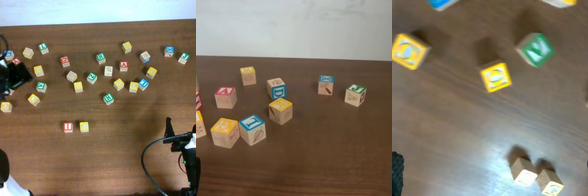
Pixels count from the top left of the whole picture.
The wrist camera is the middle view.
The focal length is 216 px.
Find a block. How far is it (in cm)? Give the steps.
Position in the image: (225, 96)
Edge pixels: (215, 97), (236, 97)
Apparent size = 236 - 215 = 21 px
True size ~ 3.9 cm
Distance from the camera = focal length * true size / apparent size = 216 * 3.9 / 21 = 40.1 cm
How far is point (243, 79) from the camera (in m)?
0.487
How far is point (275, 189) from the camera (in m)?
0.270
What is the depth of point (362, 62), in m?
0.622
